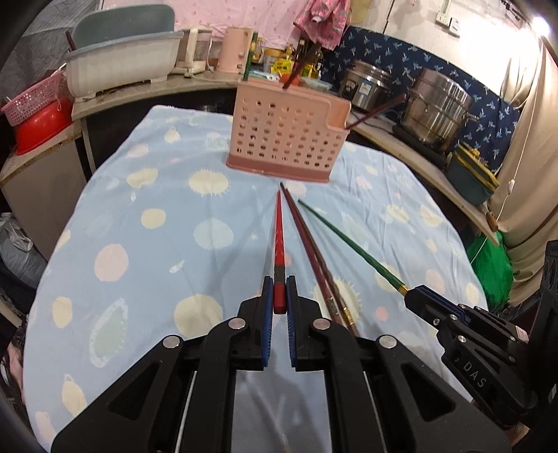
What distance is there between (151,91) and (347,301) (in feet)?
2.217

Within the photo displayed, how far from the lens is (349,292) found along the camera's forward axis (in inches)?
9.09

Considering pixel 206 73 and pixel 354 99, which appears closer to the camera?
pixel 206 73

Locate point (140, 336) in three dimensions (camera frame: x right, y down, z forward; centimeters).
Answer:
(-12.1, 9.7, 14.0)

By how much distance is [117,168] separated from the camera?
0.895 ft

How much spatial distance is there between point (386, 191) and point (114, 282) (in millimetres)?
487

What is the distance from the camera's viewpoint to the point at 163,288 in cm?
18.1

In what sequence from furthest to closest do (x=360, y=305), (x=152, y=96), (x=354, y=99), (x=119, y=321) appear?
(x=354, y=99) > (x=152, y=96) > (x=360, y=305) > (x=119, y=321)

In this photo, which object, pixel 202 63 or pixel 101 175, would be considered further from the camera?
pixel 202 63

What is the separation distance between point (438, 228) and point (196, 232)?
1.499ft

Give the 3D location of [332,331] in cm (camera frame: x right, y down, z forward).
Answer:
(1.9, 3.8, 7.0)

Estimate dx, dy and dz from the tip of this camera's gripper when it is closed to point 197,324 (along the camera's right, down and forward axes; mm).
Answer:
(-73, 53, 37)

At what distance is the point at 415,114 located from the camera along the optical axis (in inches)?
26.18

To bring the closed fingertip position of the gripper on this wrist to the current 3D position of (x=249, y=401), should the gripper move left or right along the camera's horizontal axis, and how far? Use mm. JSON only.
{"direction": "left", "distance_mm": 24}

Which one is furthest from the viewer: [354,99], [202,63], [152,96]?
[354,99]

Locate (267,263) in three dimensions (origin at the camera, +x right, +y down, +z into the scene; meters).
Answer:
(-0.013, 0.041, 0.236)

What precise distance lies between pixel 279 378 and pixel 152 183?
0.294m

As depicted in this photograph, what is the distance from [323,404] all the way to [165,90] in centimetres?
73.9

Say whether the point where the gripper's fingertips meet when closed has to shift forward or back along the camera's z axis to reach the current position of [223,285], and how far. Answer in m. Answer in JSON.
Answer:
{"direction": "forward", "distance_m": 0.072}

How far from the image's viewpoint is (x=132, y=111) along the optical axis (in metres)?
0.461

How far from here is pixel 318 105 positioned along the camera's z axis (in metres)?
0.271

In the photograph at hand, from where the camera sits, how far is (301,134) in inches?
12.08

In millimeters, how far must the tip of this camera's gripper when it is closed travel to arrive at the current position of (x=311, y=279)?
110

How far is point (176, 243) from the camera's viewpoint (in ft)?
0.725

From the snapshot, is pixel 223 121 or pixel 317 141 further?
pixel 223 121

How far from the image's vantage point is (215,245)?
0.234 metres

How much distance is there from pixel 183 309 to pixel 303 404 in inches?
5.39
